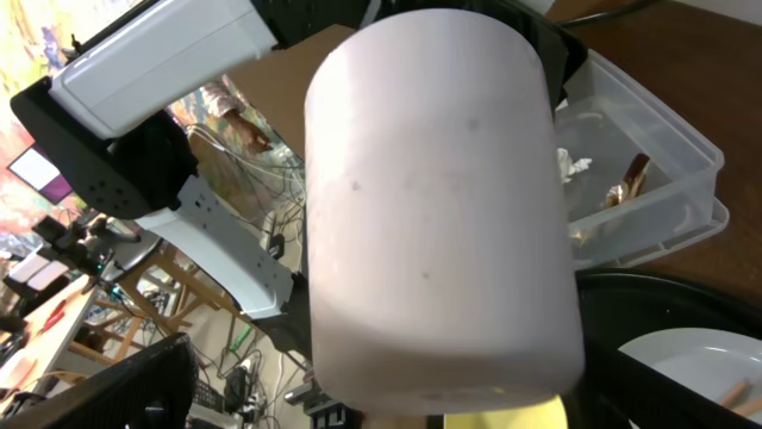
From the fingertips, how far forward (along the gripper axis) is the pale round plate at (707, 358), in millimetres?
195 millimetres.
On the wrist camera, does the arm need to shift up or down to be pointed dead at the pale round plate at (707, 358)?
Down.
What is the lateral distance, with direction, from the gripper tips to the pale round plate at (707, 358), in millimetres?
301 millimetres to the right.
